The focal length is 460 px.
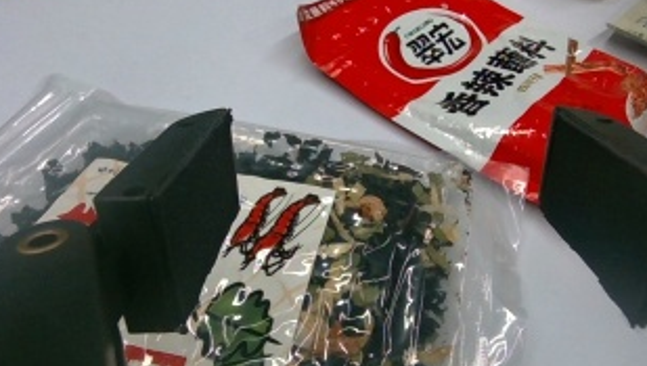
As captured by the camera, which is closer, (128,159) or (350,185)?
(350,185)

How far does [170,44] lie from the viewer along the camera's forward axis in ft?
1.019

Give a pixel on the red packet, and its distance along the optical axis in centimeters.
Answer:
(463,63), 28.5 centimeters

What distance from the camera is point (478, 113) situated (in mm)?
247

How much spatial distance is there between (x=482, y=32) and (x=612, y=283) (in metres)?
0.267

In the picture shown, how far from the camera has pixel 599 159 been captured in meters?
0.081

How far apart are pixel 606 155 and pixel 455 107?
181 mm

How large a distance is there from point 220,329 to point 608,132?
137 mm

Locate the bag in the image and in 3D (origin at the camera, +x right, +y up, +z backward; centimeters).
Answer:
(357, 323), at (1.2, -5.0, -16.6)

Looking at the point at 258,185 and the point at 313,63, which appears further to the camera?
the point at 313,63

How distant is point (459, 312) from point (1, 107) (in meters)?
0.275

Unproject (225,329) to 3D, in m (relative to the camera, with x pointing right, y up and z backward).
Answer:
(-0.034, -0.051, -0.165)

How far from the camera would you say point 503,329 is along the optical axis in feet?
0.592

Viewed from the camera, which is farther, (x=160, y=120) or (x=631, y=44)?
(x=631, y=44)

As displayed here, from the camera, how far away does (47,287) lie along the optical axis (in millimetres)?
65

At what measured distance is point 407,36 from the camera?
30.3 centimetres

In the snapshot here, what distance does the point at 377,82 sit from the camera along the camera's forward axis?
27.5 centimetres

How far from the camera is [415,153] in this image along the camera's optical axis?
237mm

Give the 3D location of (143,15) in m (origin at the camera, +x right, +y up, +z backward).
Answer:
(-0.130, 0.122, -0.334)
